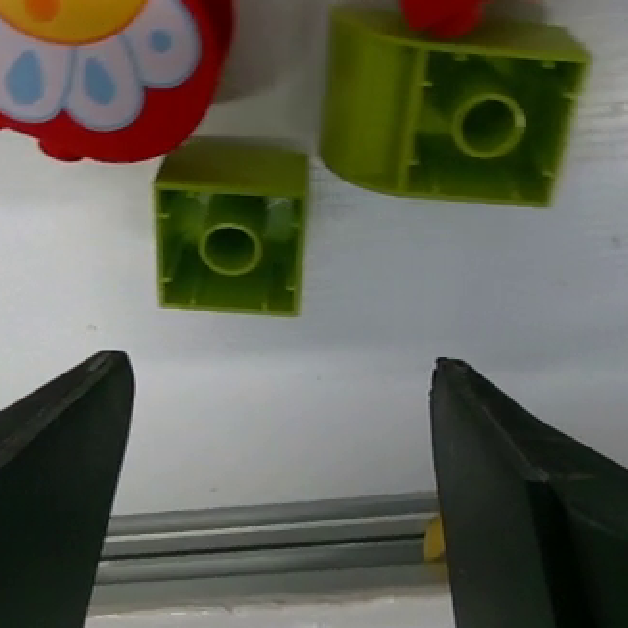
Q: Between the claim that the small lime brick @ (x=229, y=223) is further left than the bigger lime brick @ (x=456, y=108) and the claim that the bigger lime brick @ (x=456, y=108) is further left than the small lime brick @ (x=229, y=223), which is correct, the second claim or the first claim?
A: the first claim
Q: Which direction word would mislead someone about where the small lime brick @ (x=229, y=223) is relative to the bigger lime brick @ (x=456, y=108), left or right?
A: right
